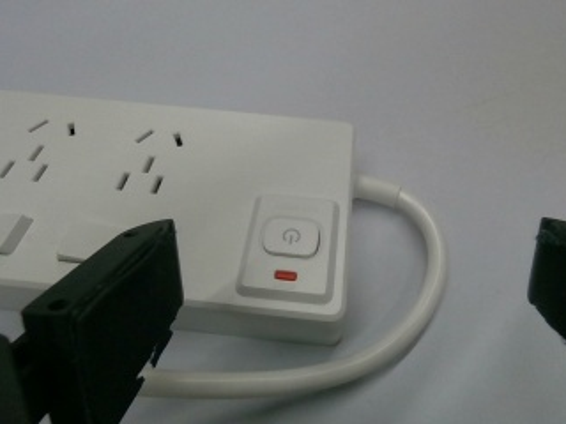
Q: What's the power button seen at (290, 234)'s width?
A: Approximately 0.7 inches.
